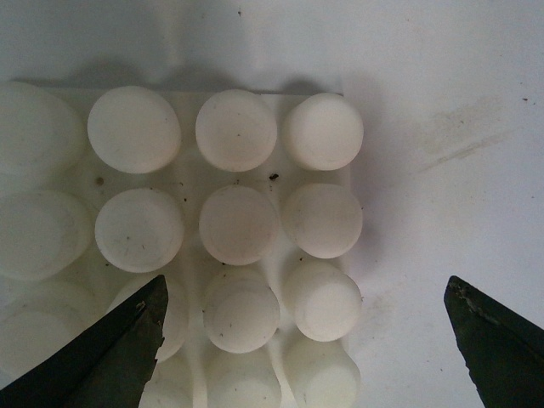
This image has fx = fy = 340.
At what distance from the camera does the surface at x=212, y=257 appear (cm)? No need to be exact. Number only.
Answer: 13
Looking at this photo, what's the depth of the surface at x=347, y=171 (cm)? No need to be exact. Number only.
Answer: 14
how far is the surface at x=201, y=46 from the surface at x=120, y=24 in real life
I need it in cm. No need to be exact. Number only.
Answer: 3
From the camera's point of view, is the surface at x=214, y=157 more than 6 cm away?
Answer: yes
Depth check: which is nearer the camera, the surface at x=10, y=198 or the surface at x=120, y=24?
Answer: surface at x=10, y=198
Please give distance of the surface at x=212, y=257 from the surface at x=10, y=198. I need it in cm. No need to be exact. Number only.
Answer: 7
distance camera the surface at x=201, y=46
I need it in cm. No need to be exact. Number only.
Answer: 13
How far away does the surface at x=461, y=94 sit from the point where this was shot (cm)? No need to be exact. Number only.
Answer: 15
